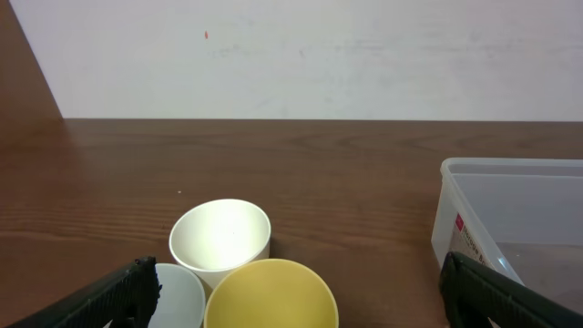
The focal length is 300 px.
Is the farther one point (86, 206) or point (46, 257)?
point (86, 206)

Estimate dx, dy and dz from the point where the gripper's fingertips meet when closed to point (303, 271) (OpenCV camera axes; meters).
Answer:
(0.007, 0.036, 0.099)

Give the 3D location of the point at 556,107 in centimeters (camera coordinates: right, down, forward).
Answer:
(51.0, -11.2, 57.0)

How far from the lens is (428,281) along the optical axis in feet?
0.926

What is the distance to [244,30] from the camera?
1.788 feet

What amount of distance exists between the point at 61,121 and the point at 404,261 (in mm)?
740

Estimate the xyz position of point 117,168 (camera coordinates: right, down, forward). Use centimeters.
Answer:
(-28.2, 0.6, 47.1)

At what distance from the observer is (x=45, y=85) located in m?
0.630

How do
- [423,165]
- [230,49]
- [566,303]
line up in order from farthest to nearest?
[230,49] → [423,165] → [566,303]

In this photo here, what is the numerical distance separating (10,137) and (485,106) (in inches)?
36.82

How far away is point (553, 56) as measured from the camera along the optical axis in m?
0.525

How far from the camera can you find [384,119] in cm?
61.1

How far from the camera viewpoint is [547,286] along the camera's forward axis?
27.4 cm

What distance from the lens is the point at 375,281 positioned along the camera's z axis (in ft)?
0.933

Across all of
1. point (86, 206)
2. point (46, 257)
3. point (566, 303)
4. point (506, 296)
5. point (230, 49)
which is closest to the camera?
point (506, 296)

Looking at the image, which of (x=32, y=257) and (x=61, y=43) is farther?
(x=61, y=43)

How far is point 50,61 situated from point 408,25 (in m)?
0.713

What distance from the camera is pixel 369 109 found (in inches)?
23.74

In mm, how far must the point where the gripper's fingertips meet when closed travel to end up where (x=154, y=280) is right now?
45

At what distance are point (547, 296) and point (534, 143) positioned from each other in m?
0.352

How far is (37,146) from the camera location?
544 millimetres

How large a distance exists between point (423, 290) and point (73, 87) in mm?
751

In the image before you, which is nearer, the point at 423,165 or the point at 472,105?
the point at 423,165

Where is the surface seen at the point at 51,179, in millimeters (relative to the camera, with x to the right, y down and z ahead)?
(-372, 22, 449)

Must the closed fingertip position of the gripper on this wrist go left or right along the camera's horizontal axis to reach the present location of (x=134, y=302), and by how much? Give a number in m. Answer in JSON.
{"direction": "left", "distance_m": 0.045}

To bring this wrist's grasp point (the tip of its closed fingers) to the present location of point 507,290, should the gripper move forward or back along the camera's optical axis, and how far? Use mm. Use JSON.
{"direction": "back", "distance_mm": 30}

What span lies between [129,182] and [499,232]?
1.580 feet
